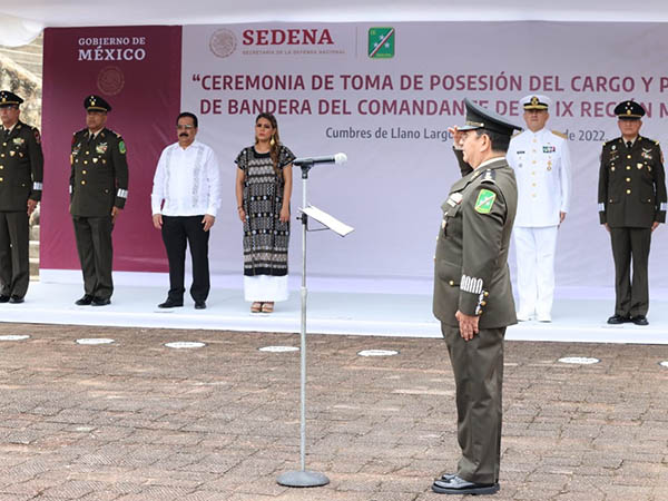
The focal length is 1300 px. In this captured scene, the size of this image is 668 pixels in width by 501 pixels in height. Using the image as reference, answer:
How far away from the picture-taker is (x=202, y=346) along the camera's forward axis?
887 cm

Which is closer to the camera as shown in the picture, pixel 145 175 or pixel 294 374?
pixel 294 374

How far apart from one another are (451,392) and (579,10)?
4663 millimetres

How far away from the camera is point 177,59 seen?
12184 millimetres

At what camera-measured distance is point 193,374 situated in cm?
762

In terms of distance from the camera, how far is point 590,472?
5126mm

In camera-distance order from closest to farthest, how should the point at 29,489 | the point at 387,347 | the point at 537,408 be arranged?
the point at 29,489 < the point at 537,408 < the point at 387,347

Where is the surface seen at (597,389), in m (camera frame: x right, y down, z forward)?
(1.46, 0.77, 7.19)

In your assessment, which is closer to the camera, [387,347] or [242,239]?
[387,347]

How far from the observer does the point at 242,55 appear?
473 inches

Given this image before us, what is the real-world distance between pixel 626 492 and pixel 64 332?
5.70 meters

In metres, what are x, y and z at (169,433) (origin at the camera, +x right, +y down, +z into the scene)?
(-0.74, 0.83, 5.85)

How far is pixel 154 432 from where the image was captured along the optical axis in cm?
587

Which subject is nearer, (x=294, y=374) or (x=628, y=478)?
(x=628, y=478)

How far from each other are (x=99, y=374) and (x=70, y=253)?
5.16m

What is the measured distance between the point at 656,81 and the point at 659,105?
21 cm

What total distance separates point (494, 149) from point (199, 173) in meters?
5.75

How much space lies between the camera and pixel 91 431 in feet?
19.3

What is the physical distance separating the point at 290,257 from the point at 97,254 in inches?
84.8

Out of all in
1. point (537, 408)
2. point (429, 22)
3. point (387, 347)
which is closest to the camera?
point (537, 408)

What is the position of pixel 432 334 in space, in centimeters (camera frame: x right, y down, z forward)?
(73, 62, 956)

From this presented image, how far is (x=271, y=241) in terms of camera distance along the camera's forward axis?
10150 millimetres

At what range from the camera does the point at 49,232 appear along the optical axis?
41.3 feet
